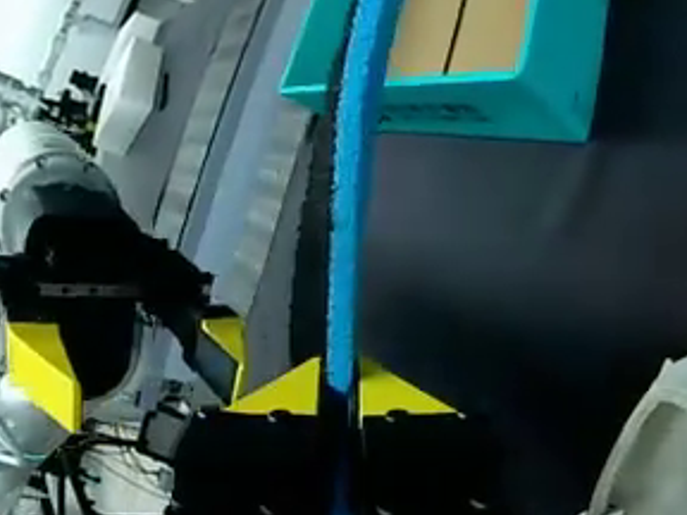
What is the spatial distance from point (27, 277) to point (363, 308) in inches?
18.08

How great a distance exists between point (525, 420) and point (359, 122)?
1.370 ft

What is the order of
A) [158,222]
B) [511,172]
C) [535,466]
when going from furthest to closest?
[158,222] > [511,172] > [535,466]

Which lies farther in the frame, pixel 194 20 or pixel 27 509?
pixel 27 509

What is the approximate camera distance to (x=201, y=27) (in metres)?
1.495

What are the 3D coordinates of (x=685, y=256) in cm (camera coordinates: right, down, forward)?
(27.7, 1.0, 34.0)

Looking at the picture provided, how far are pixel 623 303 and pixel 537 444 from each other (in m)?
0.147

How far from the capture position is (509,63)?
20.02 inches

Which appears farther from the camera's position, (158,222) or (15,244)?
(158,222)

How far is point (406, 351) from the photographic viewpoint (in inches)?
21.85

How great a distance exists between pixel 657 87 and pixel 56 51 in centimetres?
379.3

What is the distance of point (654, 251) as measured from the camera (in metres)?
0.363

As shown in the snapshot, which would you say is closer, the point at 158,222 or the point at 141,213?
the point at 158,222

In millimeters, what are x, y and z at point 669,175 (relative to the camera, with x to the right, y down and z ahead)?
(278, -60, 360)

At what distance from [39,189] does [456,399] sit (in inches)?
16.41

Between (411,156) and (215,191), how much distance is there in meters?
0.707

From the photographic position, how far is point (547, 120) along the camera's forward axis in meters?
0.406

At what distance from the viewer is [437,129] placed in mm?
560

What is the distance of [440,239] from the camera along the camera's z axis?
1.808 feet

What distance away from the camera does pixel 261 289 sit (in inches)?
32.27

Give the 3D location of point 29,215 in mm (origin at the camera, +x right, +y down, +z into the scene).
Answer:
(-166, -16, 229)

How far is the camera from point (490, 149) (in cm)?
52.0

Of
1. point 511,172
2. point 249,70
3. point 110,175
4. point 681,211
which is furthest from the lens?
point 110,175
